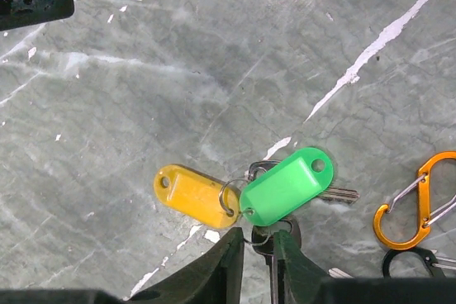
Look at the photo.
If the wrist camera were remounted upside down, on which side of the orange carabiner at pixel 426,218 would the gripper show up in its photos, left or right?
Answer:
Right.
If the silver key at pixel 342,195 started tipping sideways toward the yellow tag at pixel 184,189, which side of the silver key at pixel 342,195, left or right as the camera sees it, would need a brace?
Answer:
Left.
Poking the orange carabiner so it drifts toward the silver key at pixel 342,195: left or right side, as the camera sees it?
Answer:
Right.
If the robot kept only the right half of the image, would the green tag at pixel 306,173 still be visible?
Answer:
Yes.
Coming at the yellow tag at pixel 184,189 from the side opposite the green tag at pixel 306,173: is that the left or right in the camera image?
Answer:
Left.
